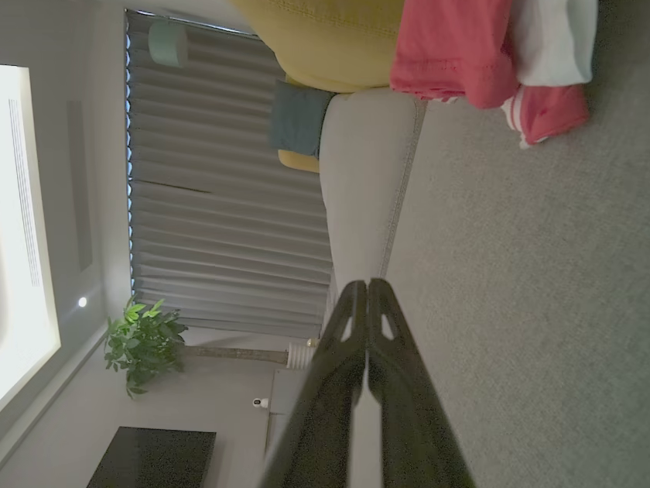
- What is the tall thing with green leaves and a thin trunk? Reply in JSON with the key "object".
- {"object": "potted plant"}
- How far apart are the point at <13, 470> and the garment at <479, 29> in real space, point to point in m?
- Looks like 3.52 meters.
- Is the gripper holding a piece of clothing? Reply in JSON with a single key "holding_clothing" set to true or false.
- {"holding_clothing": false}
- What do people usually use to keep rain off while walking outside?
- An umbrella
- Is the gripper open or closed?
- Closed, or nearly so
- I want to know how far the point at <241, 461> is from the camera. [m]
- About 2.75 meters from the camera.
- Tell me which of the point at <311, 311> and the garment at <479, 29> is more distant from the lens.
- I'd go with the point at <311, 311>.
